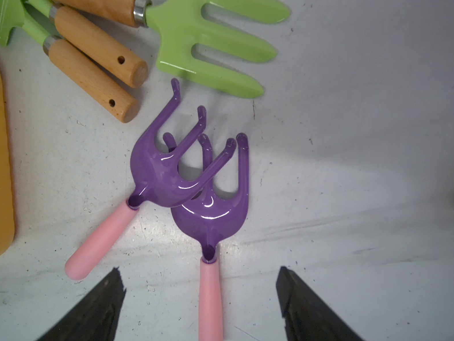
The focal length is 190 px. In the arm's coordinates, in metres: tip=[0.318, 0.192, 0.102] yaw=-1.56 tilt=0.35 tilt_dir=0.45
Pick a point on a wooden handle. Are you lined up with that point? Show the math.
Wooden handle: pixel (72, 62)
Going straight down, the gripper lands at: (216, 218)
Error right in the image: about -0.120 m
Error up in the image: about 0.122 m
Image right, in the arm's axes = (cos(yaw), sin(yaw)) = (cos(-1.56), sin(-1.56)) = (0.011, -1.000)
Image up, in the arm's axes = (-sin(yaw), cos(yaw)) = (1.000, 0.011)
Move = error right * image right + error up * image up = -0.120 * (0.011, -1.000) + 0.122 * (1.000, 0.011) = (0.121, 0.121) m
Target = tip + move = (0.318, 0.192) + (0.121, 0.121) = (0.439, 0.313) m
Length of the move = sqrt(0.121^2 + 0.121^2) = 0.171 m
Lined up (within 0.02 m)? 0.171 >= 0.02, so no
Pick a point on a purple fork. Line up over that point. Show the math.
Purple fork: pixel (162, 188)
Going straight down, the gripper lands at: (216, 218)
Error right in the image: about -0.048 m
Error up in the image: about 0.026 m
Image right, in the arm's axes = (cos(yaw), sin(yaw)) = (cos(-1.56), sin(-1.56)) = (0.011, -1.000)
Image up, in the arm's axes = (-sin(yaw), cos(yaw)) = (1.000, 0.011)
Move = error right * image right + error up * image up = -0.048 * (0.011, -1.000) + 0.026 * (1.000, 0.011) = (0.025, 0.048) m
Target = tip + move = (0.318, 0.192) + (0.025, 0.048) = (0.343, 0.240) m
Length of the move = sqrt(0.025^2 + 0.048^2) = 0.054 m
Lined up before moving (within 0.02 m)? 0.054 >= 0.02, so no
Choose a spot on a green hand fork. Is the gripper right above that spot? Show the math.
Green hand fork: pixel (179, 23)
Going straight down, the gripper lands at: (216, 218)
Error right in the image: about -0.030 m
Error up in the image: about 0.146 m
Image right, in the arm's axes = (cos(yaw), sin(yaw)) = (cos(-1.56), sin(-1.56)) = (0.011, -1.000)
Image up, in the arm's axes = (-sin(yaw), cos(yaw)) = (1.000, 0.011)
Move = error right * image right + error up * image up = -0.030 * (0.011, -1.000) + 0.146 * (1.000, 0.011) = (0.146, 0.032) m
Target = tip + move = (0.318, 0.192) + (0.146, 0.032) = (0.464, 0.224) m
Length of the move = sqrt(0.146^2 + 0.032^2) = 0.149 m
Lined up (within 0.02 m)? 0.149 >= 0.02, so no
